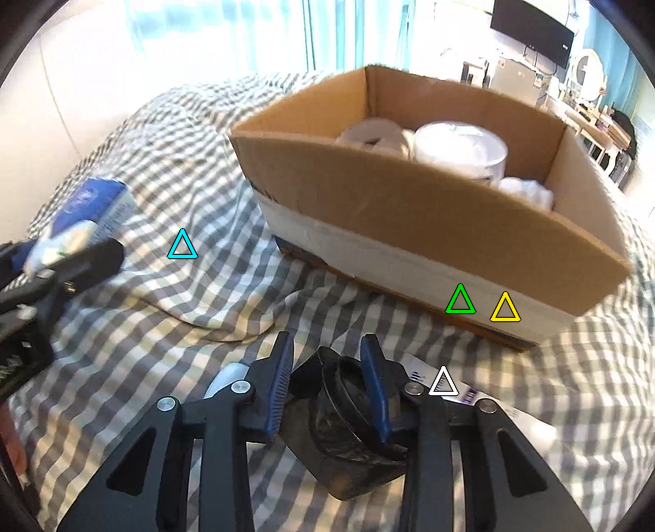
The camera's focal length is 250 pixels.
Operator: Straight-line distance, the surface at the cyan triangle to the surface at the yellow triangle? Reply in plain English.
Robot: A string stretched from the surface at the cyan triangle to the surface at the yellow triangle would measure 23.9 cm.
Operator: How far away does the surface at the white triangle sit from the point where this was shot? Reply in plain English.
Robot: The surface at the white triangle sits 13.1 cm from the camera.
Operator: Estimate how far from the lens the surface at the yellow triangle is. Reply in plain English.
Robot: The camera's distance to the surface at the yellow triangle comes out to 10.6 cm.
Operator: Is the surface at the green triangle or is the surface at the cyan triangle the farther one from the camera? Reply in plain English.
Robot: When the surface at the green triangle and the surface at the cyan triangle are compared by camera distance, the farther is the surface at the cyan triangle.
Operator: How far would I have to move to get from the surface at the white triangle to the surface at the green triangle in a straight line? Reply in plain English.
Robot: Measured point to point, the surface at the white triangle and the surface at the green triangle are 5.2 cm apart.
